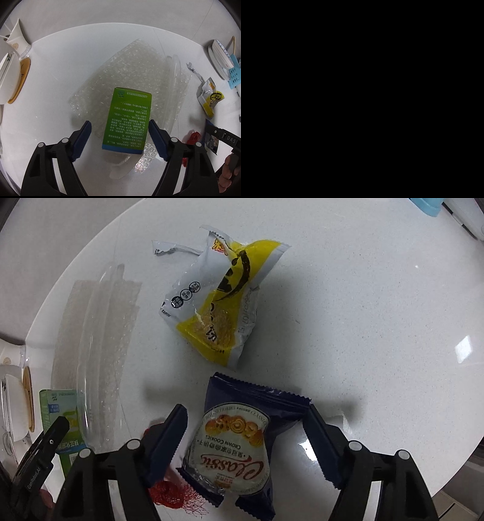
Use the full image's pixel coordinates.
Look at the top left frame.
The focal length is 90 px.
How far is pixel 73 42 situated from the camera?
0.206 m

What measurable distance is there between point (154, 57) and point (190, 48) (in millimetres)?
217

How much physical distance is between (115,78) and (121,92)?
0.072m

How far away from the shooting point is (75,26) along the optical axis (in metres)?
0.230

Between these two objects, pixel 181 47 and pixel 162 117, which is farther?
pixel 181 47

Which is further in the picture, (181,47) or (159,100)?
(181,47)

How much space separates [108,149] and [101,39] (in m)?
0.249

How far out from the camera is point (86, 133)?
0.093 meters

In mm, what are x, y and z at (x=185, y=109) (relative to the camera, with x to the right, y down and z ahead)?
(141, 21, 162)

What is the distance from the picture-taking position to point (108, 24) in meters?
0.235

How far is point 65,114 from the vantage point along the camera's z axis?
14.9cm

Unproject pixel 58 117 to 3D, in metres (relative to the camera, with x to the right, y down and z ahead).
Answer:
(-0.116, 0.035, 0.146)

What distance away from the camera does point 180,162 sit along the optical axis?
0.044 meters

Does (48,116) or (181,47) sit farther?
(181,47)

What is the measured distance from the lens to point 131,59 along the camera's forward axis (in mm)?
187

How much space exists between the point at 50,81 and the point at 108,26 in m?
0.235

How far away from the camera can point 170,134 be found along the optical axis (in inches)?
5.75

